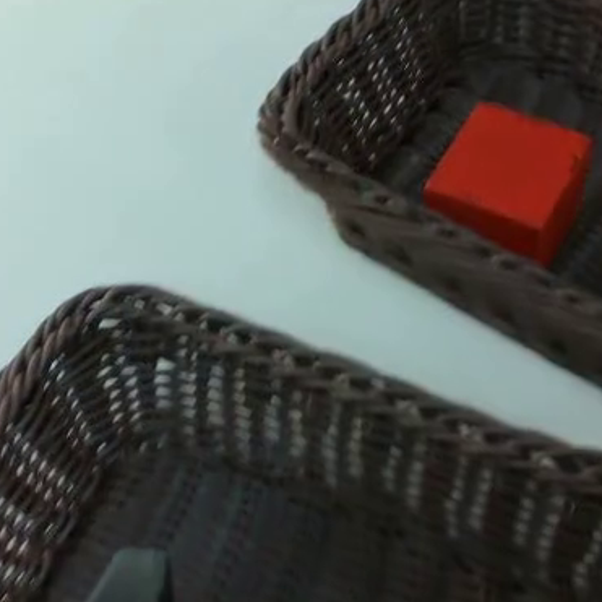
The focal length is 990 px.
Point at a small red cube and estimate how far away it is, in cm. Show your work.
Position in the image: (510, 177)
Endpoints: (452, 145), (578, 208)
Apparent size = sqrt((578 - 452)**2 + (208 - 145)**2) = 141 px
Actual size ~ 6.0 cm
Depth = focal length * actual size / apparent size = 990 * 6.0 / 141 = 42.1 cm
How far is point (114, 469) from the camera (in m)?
0.384
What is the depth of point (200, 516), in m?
0.371
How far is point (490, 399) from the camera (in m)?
0.407
